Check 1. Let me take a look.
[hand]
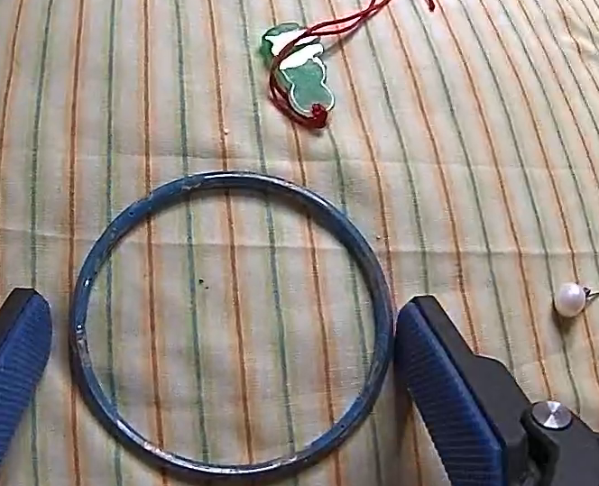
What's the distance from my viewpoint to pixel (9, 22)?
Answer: 13.0 centimeters.
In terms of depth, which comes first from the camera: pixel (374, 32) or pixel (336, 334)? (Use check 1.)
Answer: Pixel (336, 334).
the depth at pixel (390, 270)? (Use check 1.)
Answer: 13.1 centimeters.
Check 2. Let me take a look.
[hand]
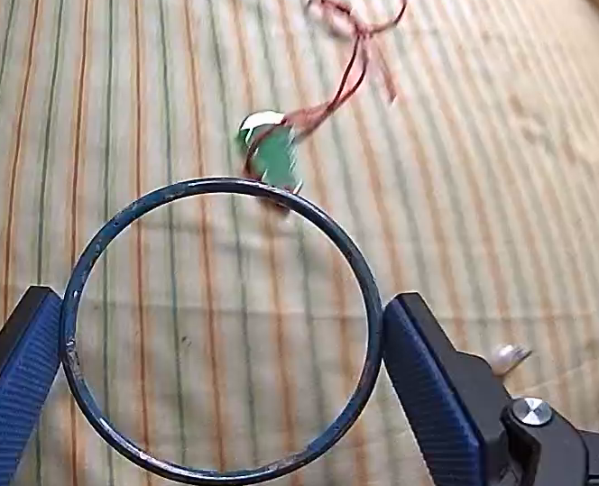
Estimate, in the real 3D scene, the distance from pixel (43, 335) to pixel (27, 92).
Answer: 9.2 centimeters.
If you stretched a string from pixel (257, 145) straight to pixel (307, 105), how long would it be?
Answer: 2.6 centimeters.
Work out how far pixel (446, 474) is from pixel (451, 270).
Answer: 9.4 centimeters.
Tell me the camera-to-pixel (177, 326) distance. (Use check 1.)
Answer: 11.7 centimeters.
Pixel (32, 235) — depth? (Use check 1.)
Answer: 11.5 centimeters.
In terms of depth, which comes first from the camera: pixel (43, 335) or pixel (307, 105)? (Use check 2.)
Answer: Pixel (43, 335).
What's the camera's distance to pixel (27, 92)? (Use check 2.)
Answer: 15.5 centimeters.
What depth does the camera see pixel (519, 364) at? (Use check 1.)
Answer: 12.9 centimeters.
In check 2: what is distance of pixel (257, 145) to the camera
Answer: 17.0 centimeters.
